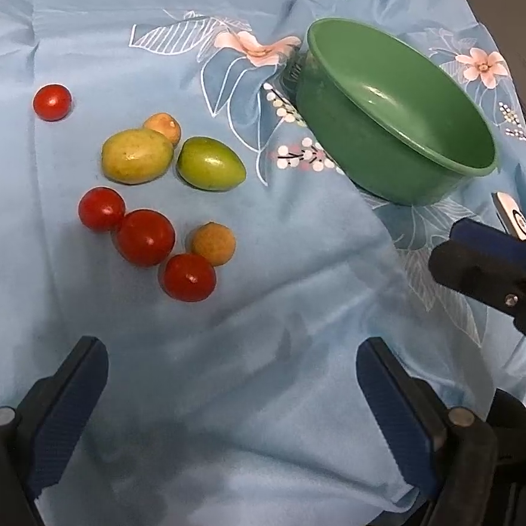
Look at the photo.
To put the red tomato seen at <144, 238> at the image centre by turning the camera, should the camera turn right or left? left
To blur out the yellow-green fruit seen at <134, 154> for privacy, which half of the image should I blur, left or right? left
Going from the bottom of the image toward the top, which do you get to later: the red tomato seen at <144, 238> or the yellow-green fruit seen at <134, 154>? the yellow-green fruit
If we cropped this photo down to only its left half, would the red tomato seen at <144, 238> still be in it? yes
